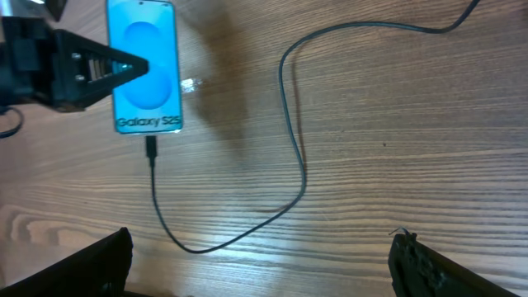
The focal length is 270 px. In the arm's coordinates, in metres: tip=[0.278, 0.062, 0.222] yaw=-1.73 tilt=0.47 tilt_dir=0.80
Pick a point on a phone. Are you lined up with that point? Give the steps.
Phone: pixel (142, 20)
Spot straight below the gripper: (341, 148)
Error right in the picture ≈ -0.198 m
Error up in the picture ≈ 0.136 m
Picture right, in the arm's axes = (cos(yaw), sin(yaw)) = (cos(-1.73), sin(-1.73)) = (-0.159, -0.987)
Picture up, in the arm's axes = (-sin(yaw), cos(yaw)) = (0.987, -0.159)
Move = error right × picture right + error up × picture up = -0.198 × (-0.159, -0.987) + 0.136 × (0.987, -0.159) = (0.166, 0.174) m
New position = tip + move = (0.278, 0.062) + (0.166, 0.174) = (0.444, 0.236) m
Length of the move = √(0.166² + 0.174²) = 0.240 m
Lined up (within 0.02 m)? 0.240 ≥ 0.02, so no
